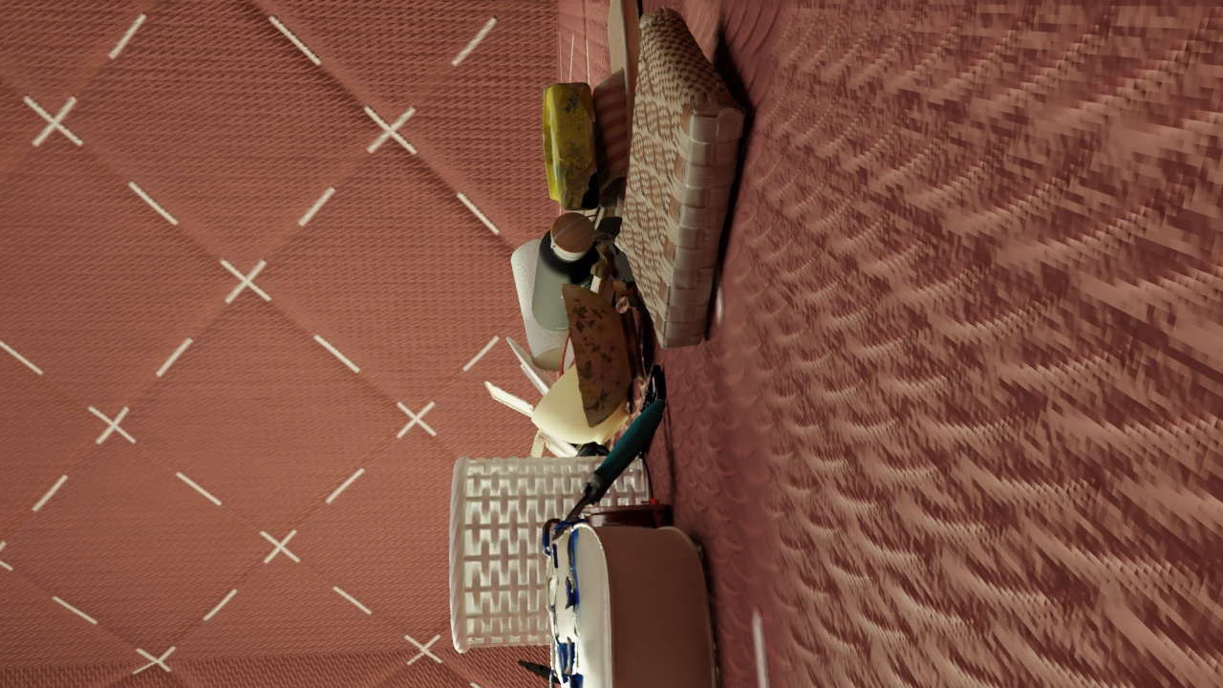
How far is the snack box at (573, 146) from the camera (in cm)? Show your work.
Edge pixels: (567, 82), (572, 210)
Real size across the view ≈ 12.9 cm
Apparent size = √((572 - 567)² + (210 - 82)²) = 128 px
Focal length ≈ 880 px
Depth = focal length · real size / apparent size = 880 · 12.9 / 128 = 88.7 cm
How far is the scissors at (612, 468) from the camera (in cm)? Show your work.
Edge pixels: (663, 400), (552, 538)
Real size across the view ≈ 14.6 cm
Apparent size = √((663 - 552)² + (538 - 400)²) = 177 px
Depth = focal length · real size / apparent size = 880 · 14.6 / 177 = 72.6 cm
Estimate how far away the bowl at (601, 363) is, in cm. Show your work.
Edge pixels: (569, 284), (595, 426)
Real size across the view ≈ 14.0 cm
Apparent size = √((595 - 569)² + (426 - 284)²) = 144 px
Depth = focal length · real size / apparent size = 880 · 14.0 / 144 = 85.6 cm
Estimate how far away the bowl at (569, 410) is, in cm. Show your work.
Edge pixels: (552, 385), (622, 429)
Real size across the view ≈ 9.3 cm
Apparent size = √((622 - 552)² + (429 - 385)²) = 83 px
Depth = focal length · real size / apparent size = 880 · 9.3 / 83 = 98.6 cm
